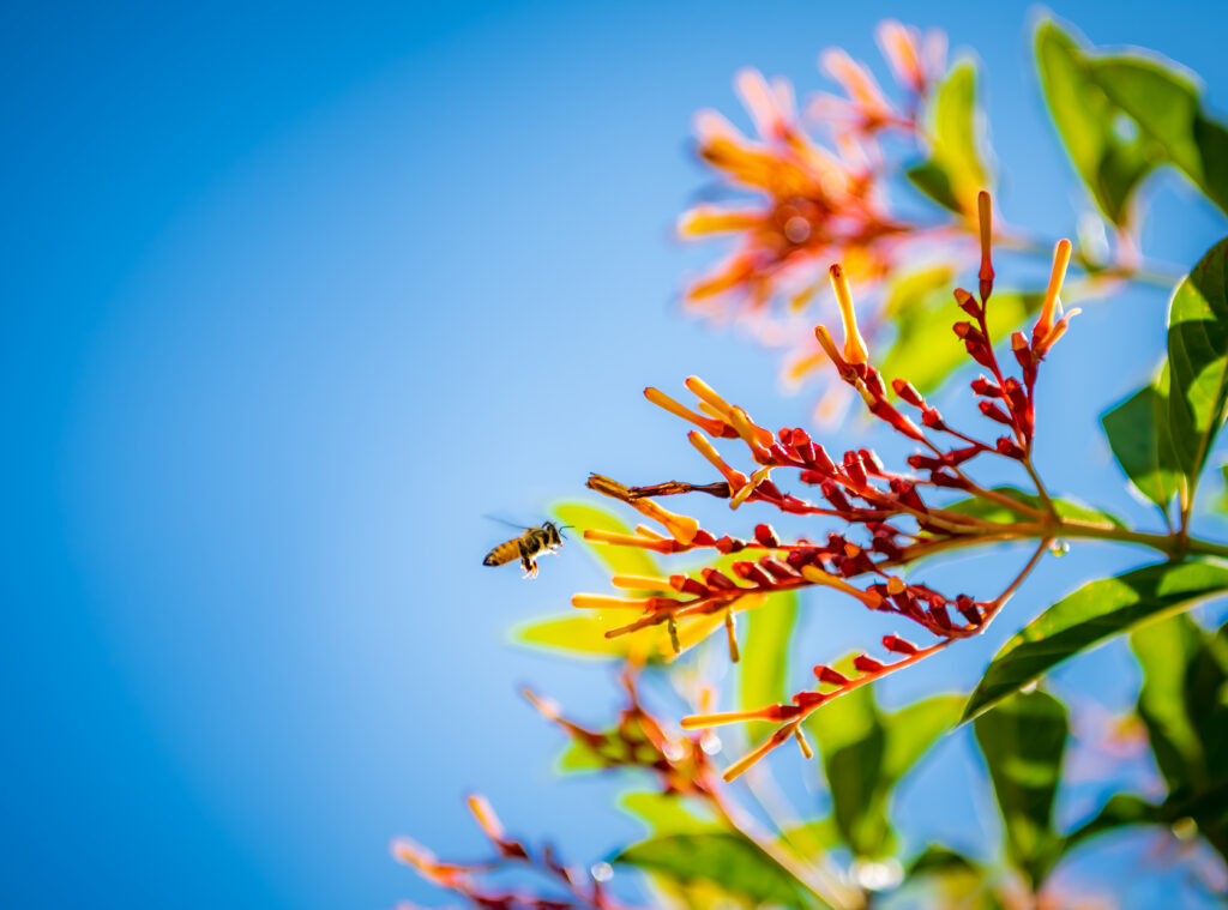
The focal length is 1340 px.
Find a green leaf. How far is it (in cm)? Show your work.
Position in the image: (622, 646)
Opposite edges: (512, 639), (760, 597)
Size in pixels = √((760 - 512)² + (639 - 597)²) = 252 px
Actual size ≈ 4.1 cm
Distance = focal length · actual size / size in pixels = 1340 · 4.1 / 252 = 21.8 cm
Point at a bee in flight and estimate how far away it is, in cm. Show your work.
Position in the image: (527, 548)
Opposite edges: (483, 565), (569, 525)
Size in pixels = √((569 - 483)² + (565 - 525)²) = 95 px
Actual size ≈ 1.4 cm
Distance = focal length · actual size / size in pixels = 1340 · 1.4 / 95 = 19.7 cm
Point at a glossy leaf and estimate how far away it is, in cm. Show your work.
Position in the image: (1089, 124)
Opposite edges: (1042, 23), (1129, 220)
Size in pixels = √((1129 - 1042)² + (220 - 23)²) = 215 px
Actual size ≈ 4.0 cm
Distance = focal length · actual size / size in pixels = 1340 · 4.0 / 215 = 24.9 cm
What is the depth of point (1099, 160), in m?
0.256
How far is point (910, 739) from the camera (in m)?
0.222
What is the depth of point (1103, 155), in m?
0.255
